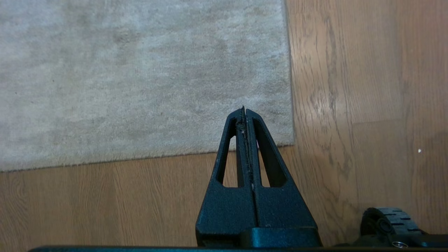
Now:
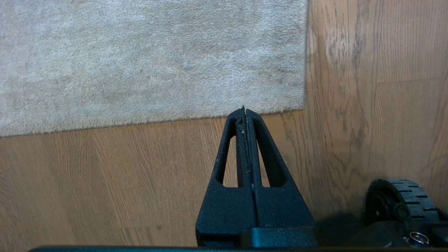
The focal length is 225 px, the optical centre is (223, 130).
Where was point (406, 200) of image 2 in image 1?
[391, 221]
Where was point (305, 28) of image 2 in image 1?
[289, 82]
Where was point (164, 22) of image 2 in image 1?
[183, 77]
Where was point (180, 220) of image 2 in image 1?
out of view
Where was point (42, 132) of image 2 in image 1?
[71, 164]
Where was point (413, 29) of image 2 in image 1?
[372, 83]
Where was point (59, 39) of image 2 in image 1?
[101, 89]
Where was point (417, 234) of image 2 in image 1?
[398, 243]
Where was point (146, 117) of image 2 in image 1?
[162, 151]
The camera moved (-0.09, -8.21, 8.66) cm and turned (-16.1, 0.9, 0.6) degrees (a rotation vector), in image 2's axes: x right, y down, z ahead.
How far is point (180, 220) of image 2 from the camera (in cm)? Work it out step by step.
Same point in image 1: out of view, so can't triangulate
Depth: about 59.1 cm
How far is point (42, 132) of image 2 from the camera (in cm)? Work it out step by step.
Same point in image 1: (71, 164)
Lens distortion: small
With the camera's turn undone = (71, 164) rotated by (16.1, -0.9, -0.6) degrees = (66, 102)
Parallax in y = 102 - 132 = -30 px
Pixels from centre = 102 - 130 = -28 px
Depth = (focal length * move down - pixels from centre * move ahead) / parallax = (225 * (-8.21) - (-28) * 8.66) / (-30) = (-1847.25 - (-242.48)) / (-30) = -1604.77 / (-30) = 53.5 cm
